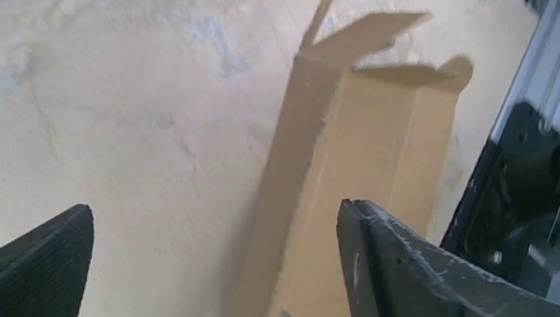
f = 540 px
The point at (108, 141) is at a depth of 38 cm.
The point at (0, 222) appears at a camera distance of 33 cm.
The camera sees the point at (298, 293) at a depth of 40 cm.
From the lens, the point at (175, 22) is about 42 cm away.
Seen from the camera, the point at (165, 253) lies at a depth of 38 cm.
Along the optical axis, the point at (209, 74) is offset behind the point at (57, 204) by 8 cm.
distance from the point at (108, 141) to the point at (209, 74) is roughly 10 cm
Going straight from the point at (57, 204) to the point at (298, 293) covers 18 cm.
